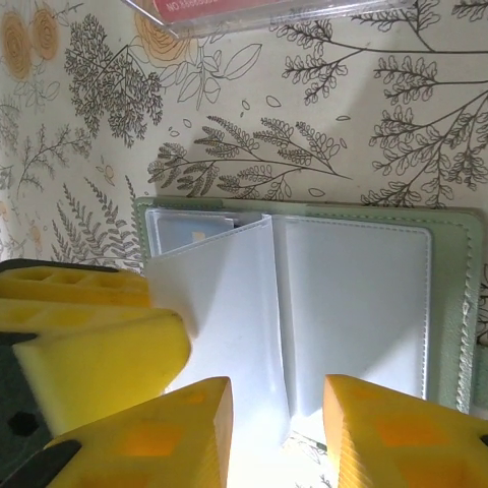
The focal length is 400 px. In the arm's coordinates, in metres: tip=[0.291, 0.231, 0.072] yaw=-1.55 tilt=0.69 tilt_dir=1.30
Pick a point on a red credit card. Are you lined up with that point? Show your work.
Red credit card: pixel (174, 14)
Spot straight below the gripper: (373, 318)
Error right in the picture ≈ -0.081 m
Error up in the picture ≈ 0.106 m
Picture right, in the arm's axes = (cos(yaw), sin(yaw)) = (cos(-1.55), sin(-1.55)) = (0.021, -1.000)
Picture up, in the arm's axes = (-sin(yaw), cos(yaw)) = (1.000, 0.021)
Move = error right × picture right + error up × picture up = -0.081 × (0.021, -1.000) + 0.106 × (1.000, 0.021) = (0.104, 0.083) m
Goal = tip + move = (0.291, 0.231) + (0.104, 0.083) = (0.395, 0.314) m
Distance to move = √(0.104² + 0.083²) = 0.133 m
Lined up (within 0.02 m)? 0.133 ≥ 0.02, so no
